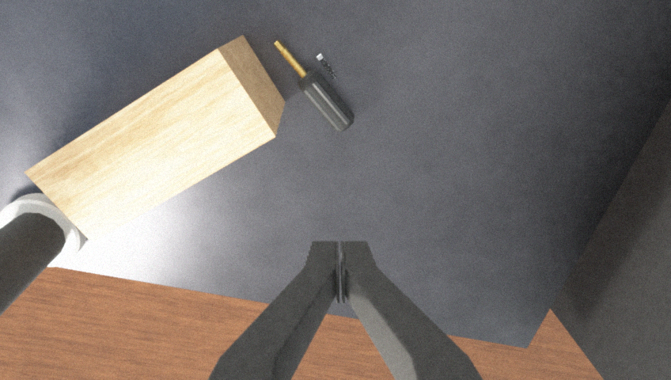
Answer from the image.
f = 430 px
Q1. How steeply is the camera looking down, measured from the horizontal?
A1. 65°

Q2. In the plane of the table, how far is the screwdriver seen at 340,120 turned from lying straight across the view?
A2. 50°

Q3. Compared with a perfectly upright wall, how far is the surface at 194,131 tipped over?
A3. 90°

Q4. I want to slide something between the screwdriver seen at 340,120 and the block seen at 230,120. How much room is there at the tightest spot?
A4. 0.022m

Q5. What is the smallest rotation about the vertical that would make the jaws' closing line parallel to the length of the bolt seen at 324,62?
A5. 54°

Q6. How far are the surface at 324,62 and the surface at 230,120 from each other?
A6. 0.143m

